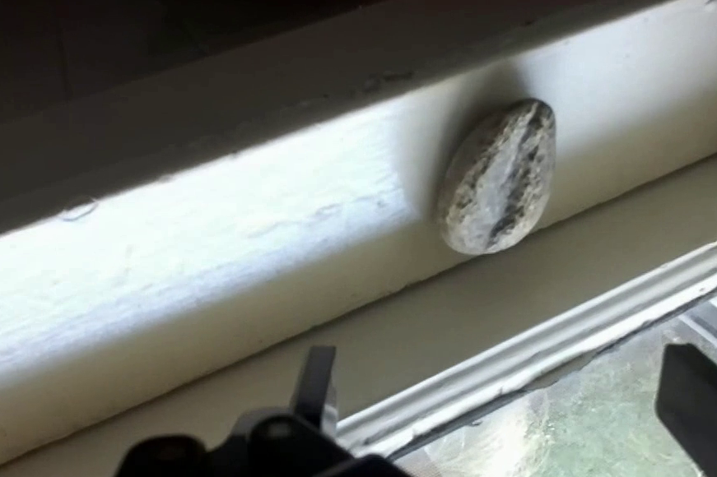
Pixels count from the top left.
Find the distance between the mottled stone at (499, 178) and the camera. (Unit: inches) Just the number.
8.0
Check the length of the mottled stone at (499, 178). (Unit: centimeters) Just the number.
5.8
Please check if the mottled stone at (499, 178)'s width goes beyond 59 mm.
Nope.
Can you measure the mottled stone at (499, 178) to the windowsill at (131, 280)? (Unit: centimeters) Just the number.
12.5
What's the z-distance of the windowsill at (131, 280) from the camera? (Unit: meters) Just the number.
0.194
